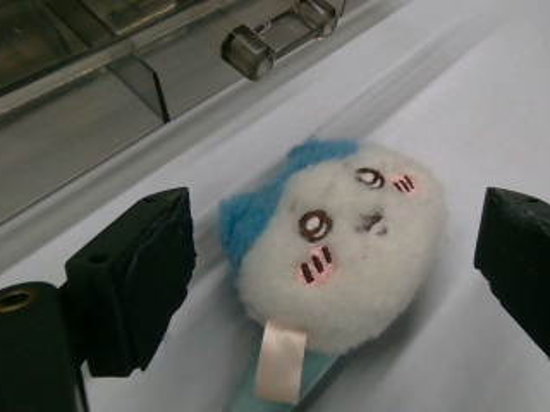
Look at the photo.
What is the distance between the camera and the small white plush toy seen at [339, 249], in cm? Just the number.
8.8

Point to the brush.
Not visible.

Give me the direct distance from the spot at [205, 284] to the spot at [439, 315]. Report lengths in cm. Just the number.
7.4

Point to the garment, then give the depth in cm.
Not found.

